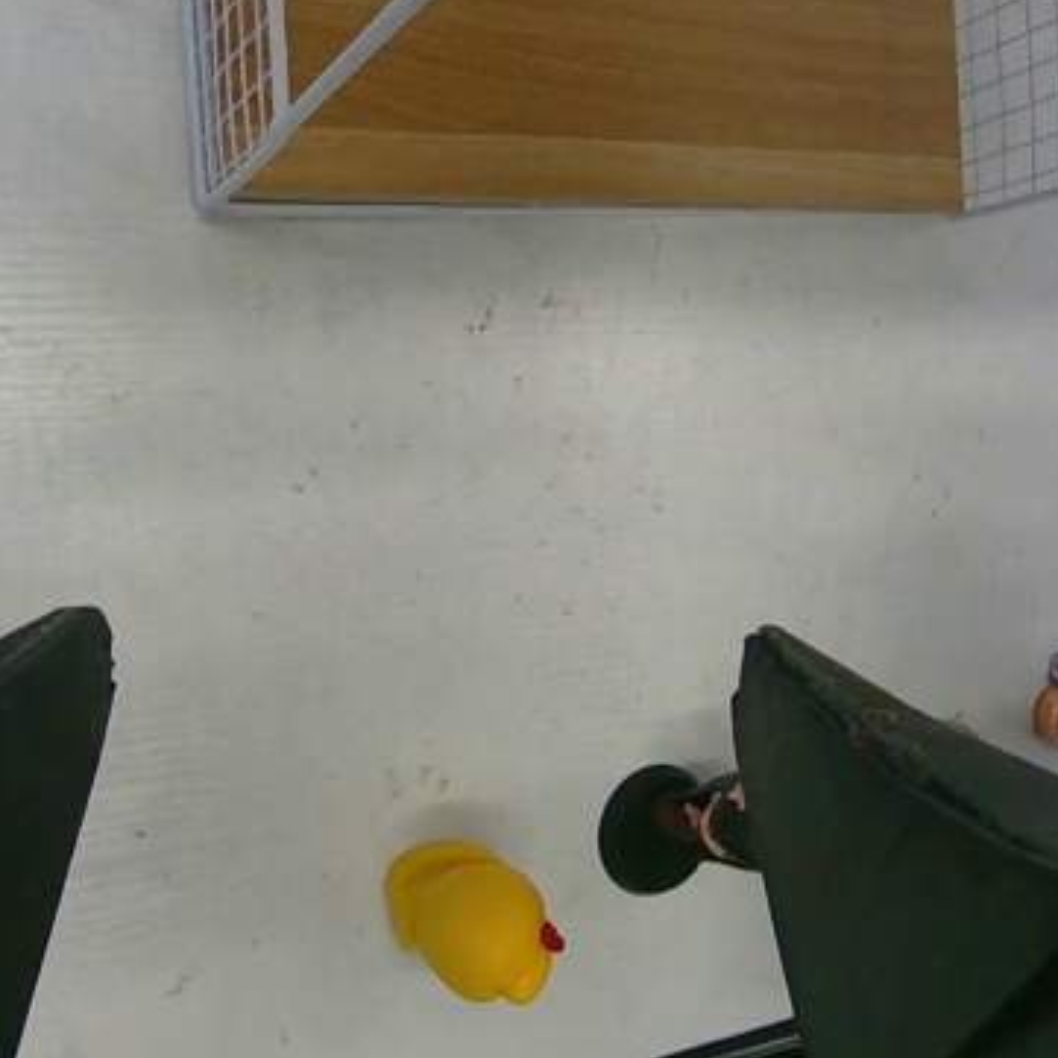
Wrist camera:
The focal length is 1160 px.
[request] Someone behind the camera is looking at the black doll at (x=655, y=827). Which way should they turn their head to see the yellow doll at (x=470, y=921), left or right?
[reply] Left.
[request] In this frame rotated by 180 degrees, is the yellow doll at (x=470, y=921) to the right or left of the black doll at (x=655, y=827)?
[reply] Right.
